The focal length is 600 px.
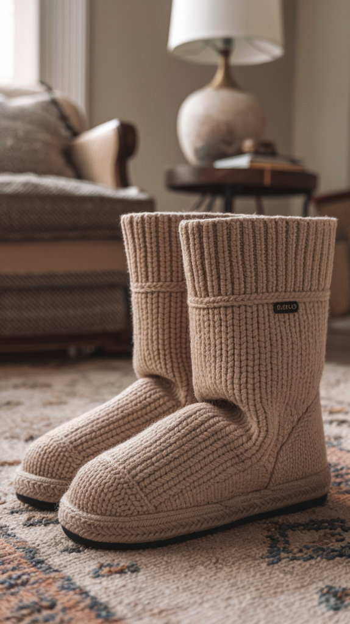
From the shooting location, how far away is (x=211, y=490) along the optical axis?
1.82ft

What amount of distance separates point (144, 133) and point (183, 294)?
217cm

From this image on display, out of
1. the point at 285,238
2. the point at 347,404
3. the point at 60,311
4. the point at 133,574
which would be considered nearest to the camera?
the point at 133,574

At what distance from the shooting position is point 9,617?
0.42 m

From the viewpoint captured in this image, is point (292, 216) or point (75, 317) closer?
point (292, 216)

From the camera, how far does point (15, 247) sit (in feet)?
4.78

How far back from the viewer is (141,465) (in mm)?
538

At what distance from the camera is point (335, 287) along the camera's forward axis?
5.73 feet

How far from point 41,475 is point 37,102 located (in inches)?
62.2

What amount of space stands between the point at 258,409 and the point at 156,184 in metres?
2.26

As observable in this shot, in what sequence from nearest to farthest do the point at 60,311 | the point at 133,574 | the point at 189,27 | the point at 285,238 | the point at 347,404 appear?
the point at 133,574 → the point at 285,238 → the point at 347,404 → the point at 60,311 → the point at 189,27

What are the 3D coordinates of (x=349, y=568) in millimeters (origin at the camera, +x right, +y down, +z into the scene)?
(141, 208, 490)

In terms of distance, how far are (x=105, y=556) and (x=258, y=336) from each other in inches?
9.4

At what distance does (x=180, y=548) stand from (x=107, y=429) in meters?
0.16

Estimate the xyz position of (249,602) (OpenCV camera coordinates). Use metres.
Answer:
(0.05, 0.21, 0.44)

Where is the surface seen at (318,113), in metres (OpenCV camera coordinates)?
(0.68, -0.93, 2.85)

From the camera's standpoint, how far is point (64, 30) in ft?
7.98

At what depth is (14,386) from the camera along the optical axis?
1.24 meters

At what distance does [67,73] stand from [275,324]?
7.21 ft

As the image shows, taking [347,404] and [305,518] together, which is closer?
[305,518]

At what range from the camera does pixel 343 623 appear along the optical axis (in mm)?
413

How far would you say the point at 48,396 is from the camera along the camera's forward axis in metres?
1.14
